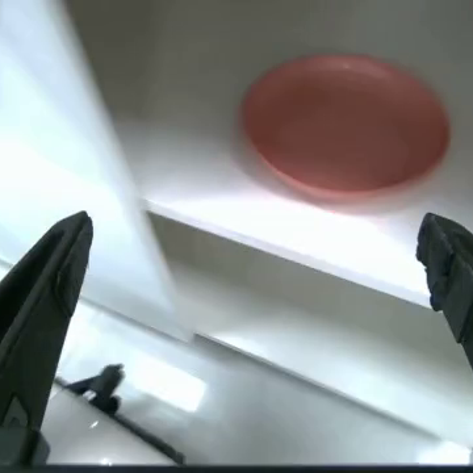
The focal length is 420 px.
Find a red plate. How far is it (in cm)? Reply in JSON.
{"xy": [346, 121], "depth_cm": 34.8}
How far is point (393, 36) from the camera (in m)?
0.409
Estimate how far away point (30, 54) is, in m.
0.215
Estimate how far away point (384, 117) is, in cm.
34.6
